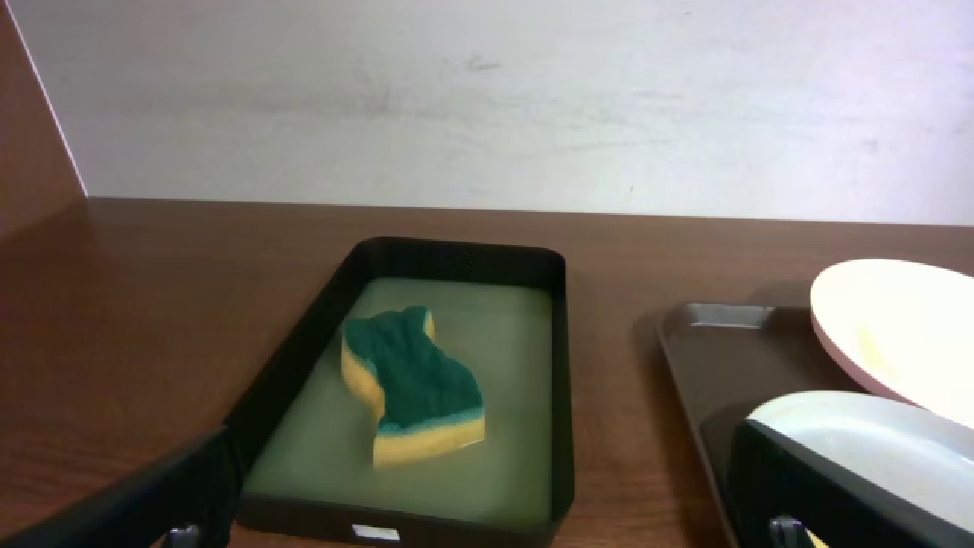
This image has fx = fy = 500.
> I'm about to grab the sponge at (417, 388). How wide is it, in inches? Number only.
2.8
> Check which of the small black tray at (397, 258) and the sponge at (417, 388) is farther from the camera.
small black tray
